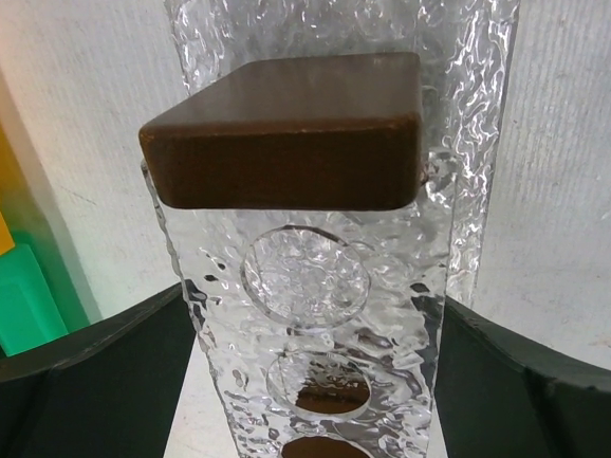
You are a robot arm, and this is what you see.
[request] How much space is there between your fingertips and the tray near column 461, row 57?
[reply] Roughly 9.6 centimeters.
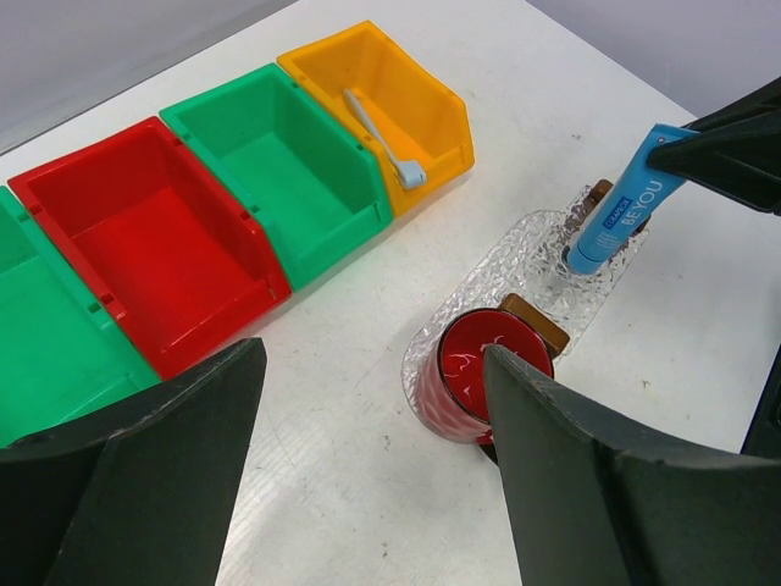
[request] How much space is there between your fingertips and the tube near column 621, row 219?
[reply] Roughly 28.2 centimeters.
